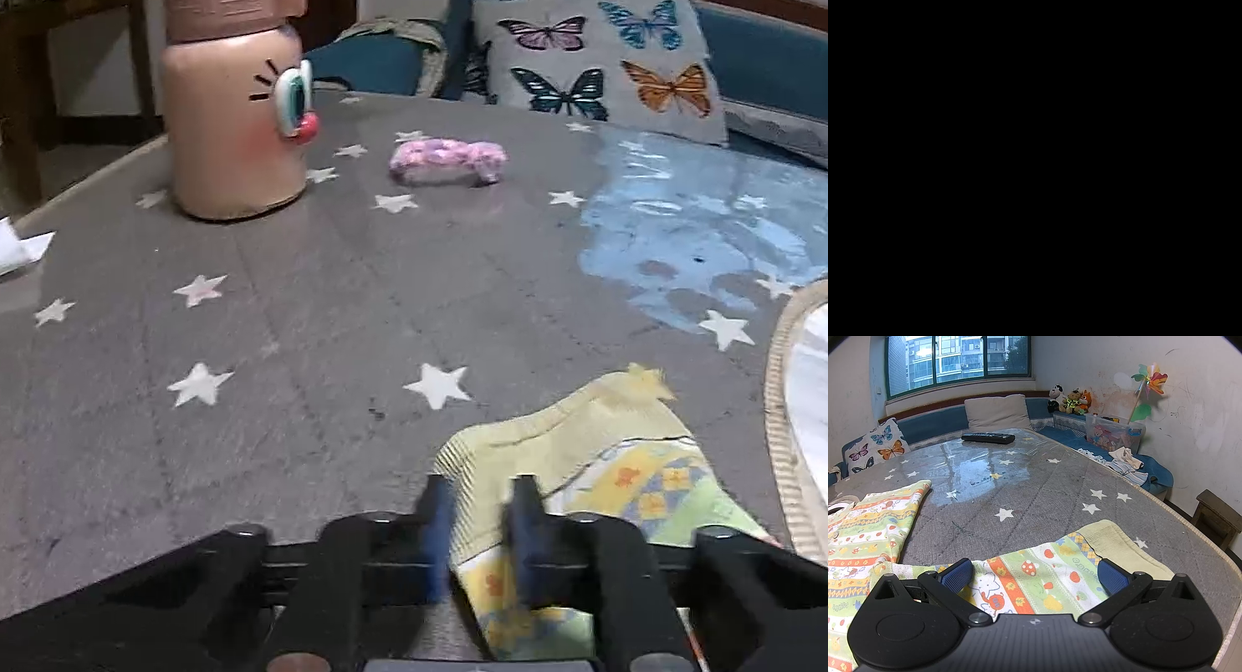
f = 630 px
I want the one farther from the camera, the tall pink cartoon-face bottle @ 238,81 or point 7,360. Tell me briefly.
The tall pink cartoon-face bottle @ 238,81.
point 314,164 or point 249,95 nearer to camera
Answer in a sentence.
Point 249,95 is the nearer one.
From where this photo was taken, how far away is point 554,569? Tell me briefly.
Roughly 9 cm.
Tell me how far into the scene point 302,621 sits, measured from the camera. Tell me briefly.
About 7 cm.
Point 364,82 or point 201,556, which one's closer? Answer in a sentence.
Point 201,556 is in front.
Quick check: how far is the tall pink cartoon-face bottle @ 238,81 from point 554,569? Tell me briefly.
Around 27 cm, point to point.
